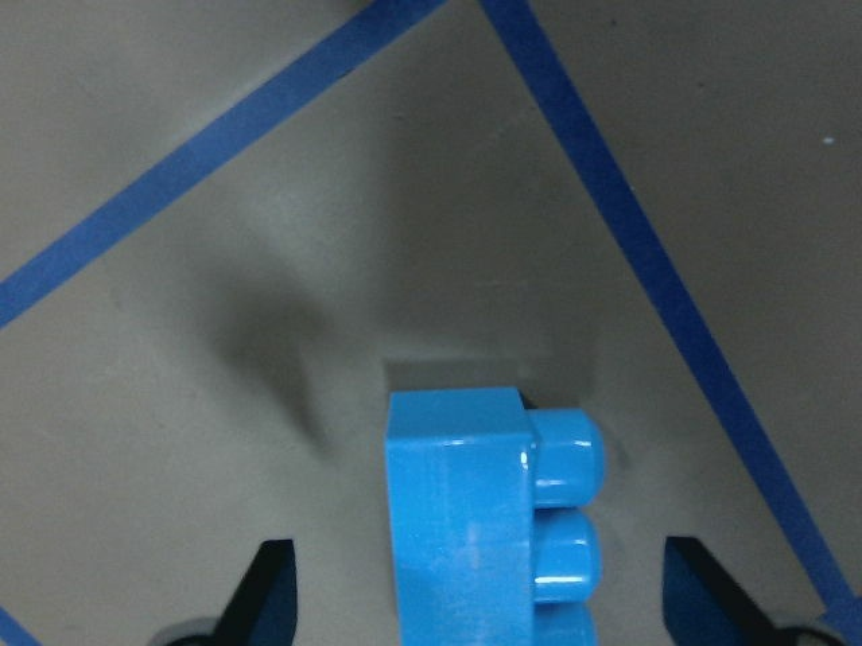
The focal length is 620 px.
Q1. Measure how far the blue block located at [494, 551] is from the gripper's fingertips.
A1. 0.6 inches

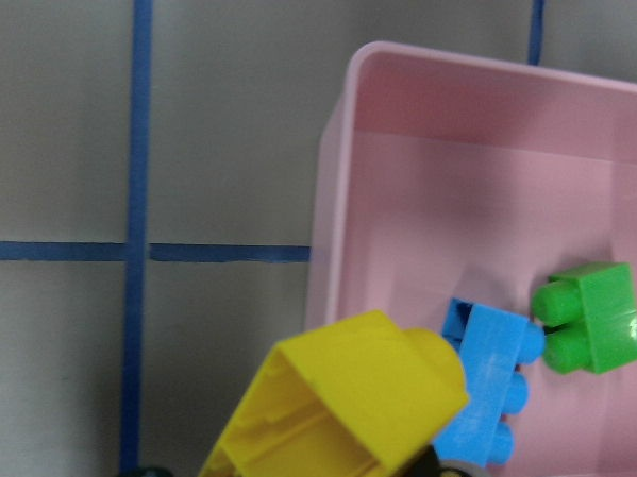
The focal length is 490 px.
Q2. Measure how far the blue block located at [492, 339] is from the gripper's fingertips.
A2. 5.4 inches

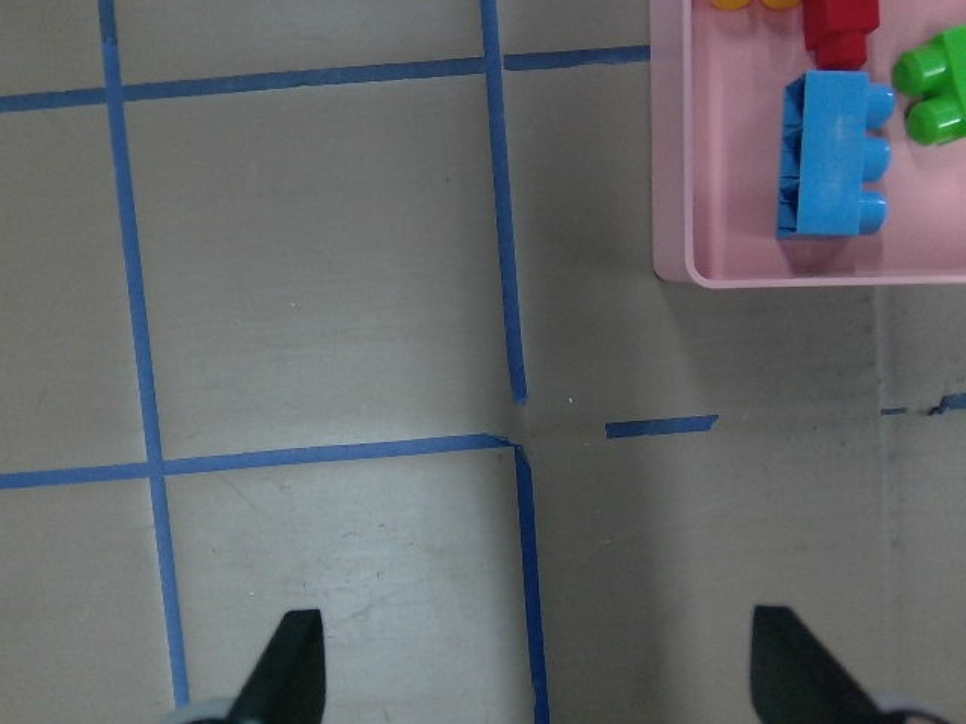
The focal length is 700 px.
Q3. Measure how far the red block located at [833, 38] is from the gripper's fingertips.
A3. 16.5 inches

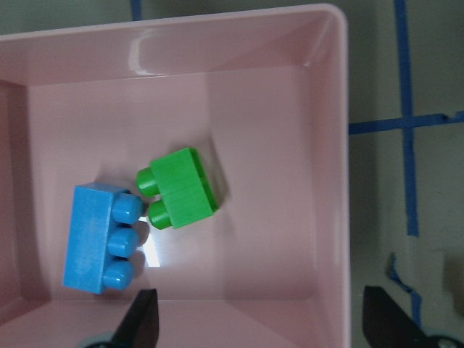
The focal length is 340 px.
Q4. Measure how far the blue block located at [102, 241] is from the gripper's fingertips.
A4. 7.6 inches

